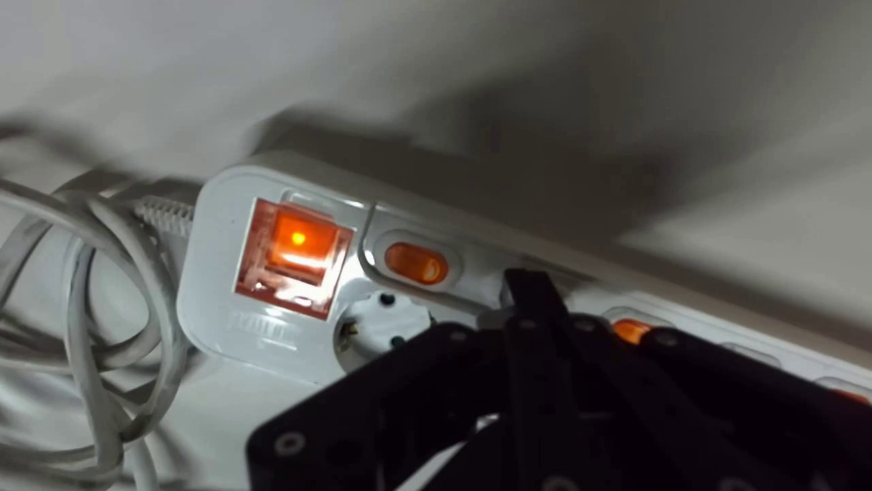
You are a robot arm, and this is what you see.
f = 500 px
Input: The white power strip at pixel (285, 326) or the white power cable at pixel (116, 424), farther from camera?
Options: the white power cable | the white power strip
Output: the white power cable
